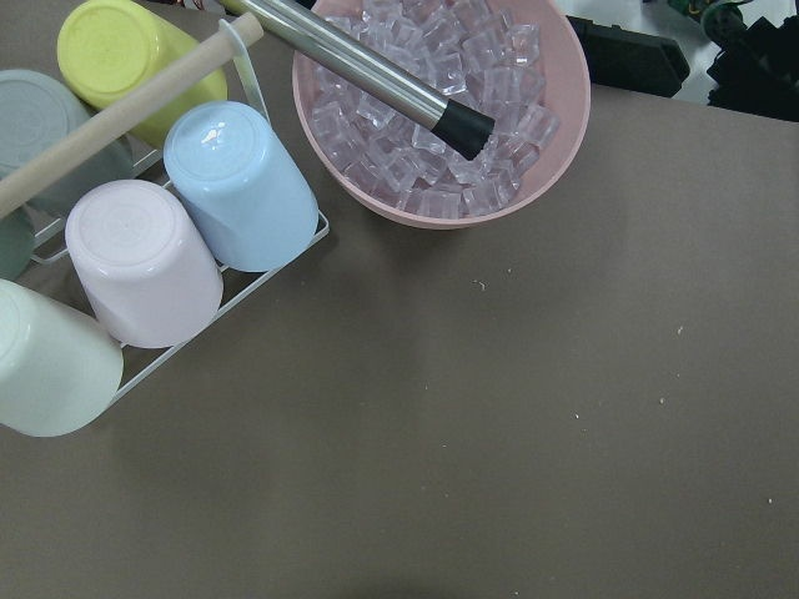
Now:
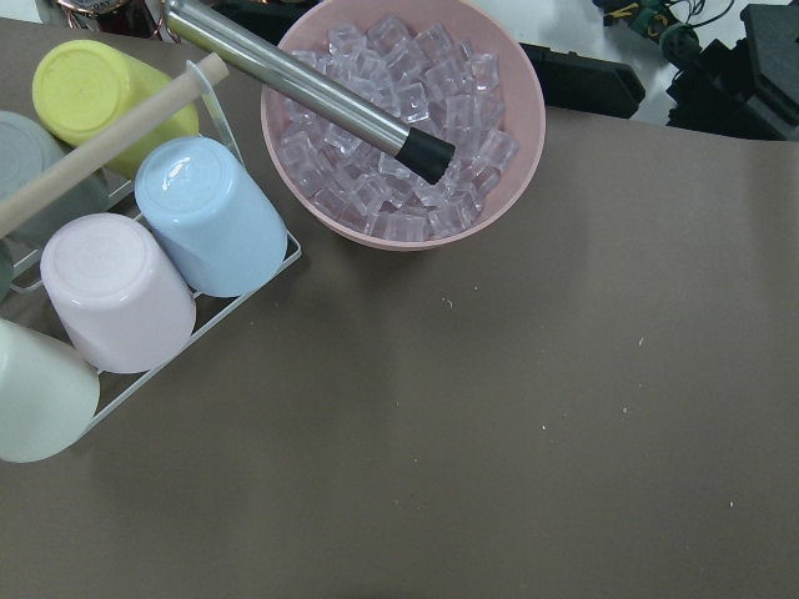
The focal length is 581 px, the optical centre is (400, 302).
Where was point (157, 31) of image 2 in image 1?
[181, 0]
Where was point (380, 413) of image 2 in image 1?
[407, 397]
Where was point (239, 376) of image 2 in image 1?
[263, 355]
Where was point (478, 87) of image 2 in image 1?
[518, 60]
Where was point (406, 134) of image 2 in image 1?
[444, 106]
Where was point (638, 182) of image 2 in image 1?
[680, 164]
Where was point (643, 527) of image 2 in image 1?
[677, 522]
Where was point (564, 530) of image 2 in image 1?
[595, 523]
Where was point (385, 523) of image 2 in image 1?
[410, 510]
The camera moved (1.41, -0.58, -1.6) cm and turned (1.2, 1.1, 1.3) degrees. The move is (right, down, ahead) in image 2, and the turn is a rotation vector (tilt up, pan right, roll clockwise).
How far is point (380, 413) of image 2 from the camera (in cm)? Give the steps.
In image 1: (407, 397)
Lens distortion: small
With the camera's turn undone = (407, 397) rotated by (-1.2, -1.1, -1.3) degrees = (398, 409)
Parallax in x = 398 − 380 = 18 px
Pixels from centre = 398 − 400 = -2 px
Depth = (focal length × move right − pixels from centre × move ahead) ÷ parallax = (581 × 1.41 − (-2) × (-1.6)) ÷ 18 = (819.21 − 3.2) ÷ 18 = 816.01 ÷ 18 = 45.3 cm
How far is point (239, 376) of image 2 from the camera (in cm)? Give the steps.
In image 1: (263, 355)
Lens distortion: small
With the camera's turn undone = (263, 355) rotated by (-1.2, -1.1, -1.3) degrees = (252, 371)
Parallax in x = 252 − 239 = 13 px
Pixels from centre = 252 − 400 = -148 px
Depth = (focal length × move right − pixels from centre × move ahead) ÷ parallax = (581 × 1.41 − (-148) × (-1.6)) ÷ 13 = (819.21 − 236.8) ÷ 13 = 582.41 ÷ 13 = 44.8 cm
